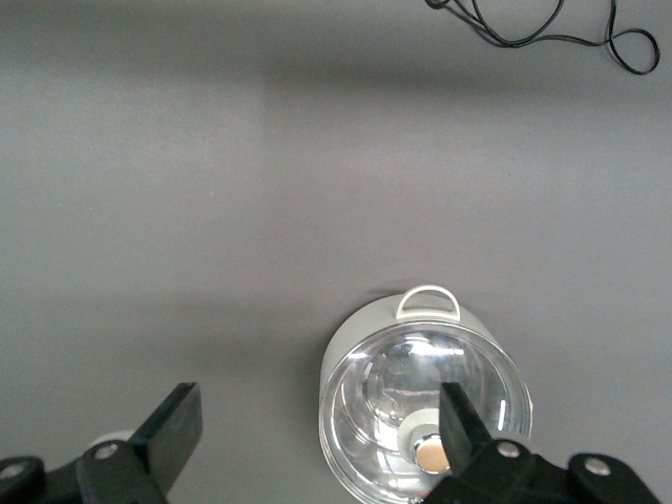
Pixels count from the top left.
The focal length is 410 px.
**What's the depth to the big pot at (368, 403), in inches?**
21.8 in

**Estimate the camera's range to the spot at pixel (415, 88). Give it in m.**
0.535 m

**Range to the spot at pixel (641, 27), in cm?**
52.5 cm

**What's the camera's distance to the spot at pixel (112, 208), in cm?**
55.9 cm

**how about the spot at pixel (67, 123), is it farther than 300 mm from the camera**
yes

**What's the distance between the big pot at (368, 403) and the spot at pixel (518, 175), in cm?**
37.1 cm

